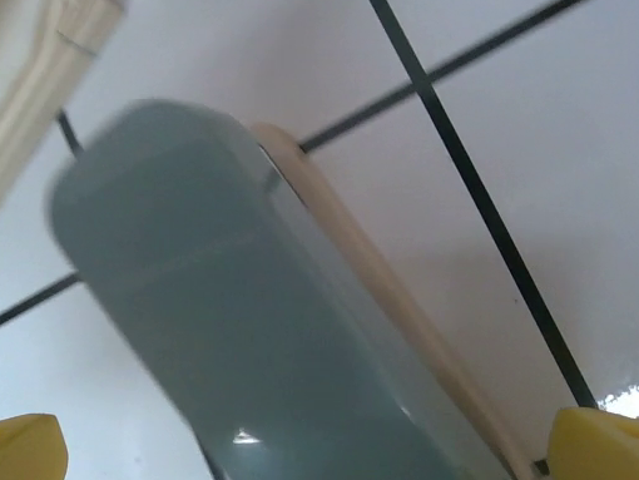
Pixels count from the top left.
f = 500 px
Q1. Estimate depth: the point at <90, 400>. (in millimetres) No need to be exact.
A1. 149

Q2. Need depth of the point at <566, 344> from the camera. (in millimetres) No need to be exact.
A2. 121

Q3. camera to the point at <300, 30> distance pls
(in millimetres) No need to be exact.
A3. 137

